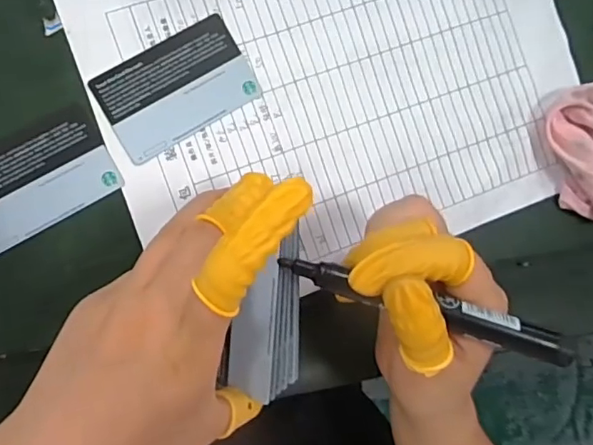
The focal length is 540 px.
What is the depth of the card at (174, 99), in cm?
30.1
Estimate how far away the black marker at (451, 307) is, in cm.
23.2
